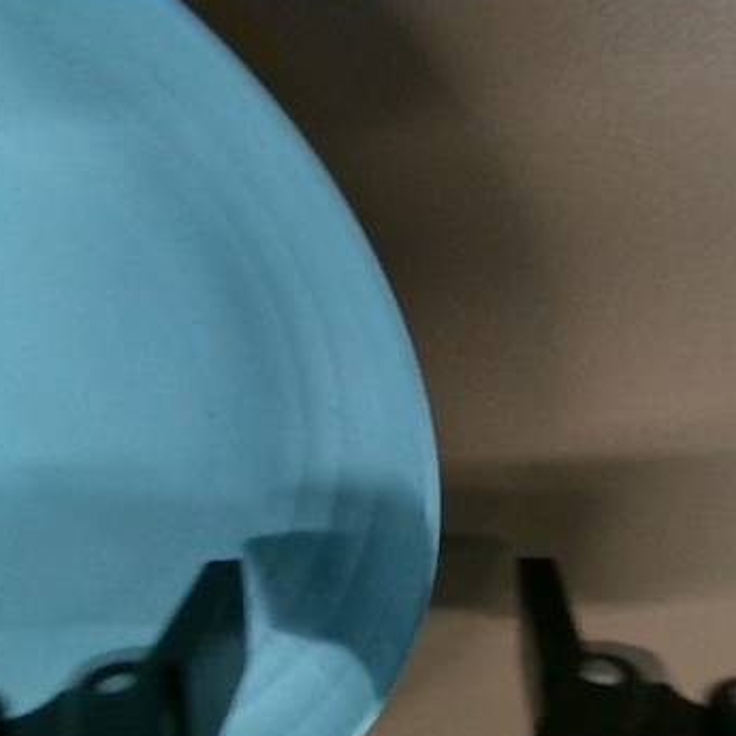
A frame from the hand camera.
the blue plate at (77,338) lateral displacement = 48 mm left
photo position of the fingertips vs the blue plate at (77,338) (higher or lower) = Lower
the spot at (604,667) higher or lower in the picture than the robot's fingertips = Lower
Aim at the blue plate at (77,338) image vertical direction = Up
